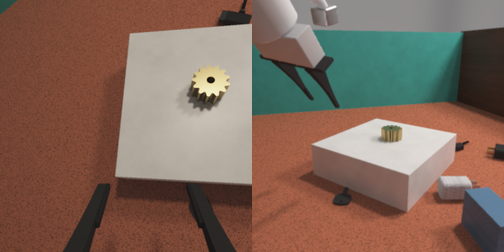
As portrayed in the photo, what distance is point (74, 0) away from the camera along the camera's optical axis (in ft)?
1.396

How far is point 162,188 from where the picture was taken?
24.6 centimetres

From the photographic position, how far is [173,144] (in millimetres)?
199

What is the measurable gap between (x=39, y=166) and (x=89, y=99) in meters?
0.139

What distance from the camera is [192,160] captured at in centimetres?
18.8

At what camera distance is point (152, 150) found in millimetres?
204

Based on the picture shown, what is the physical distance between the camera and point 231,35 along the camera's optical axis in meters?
0.227

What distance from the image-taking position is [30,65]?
38.9 centimetres

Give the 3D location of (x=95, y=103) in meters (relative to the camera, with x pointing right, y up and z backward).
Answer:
(-0.052, 0.039, -0.319)

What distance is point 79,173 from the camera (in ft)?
0.934

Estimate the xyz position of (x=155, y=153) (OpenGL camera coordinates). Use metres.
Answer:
(0.035, -0.033, -0.201)

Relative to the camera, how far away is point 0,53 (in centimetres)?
42.3

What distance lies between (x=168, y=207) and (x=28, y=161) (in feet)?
0.791

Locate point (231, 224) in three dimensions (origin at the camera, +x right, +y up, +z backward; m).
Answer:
(0.136, -0.127, -0.211)
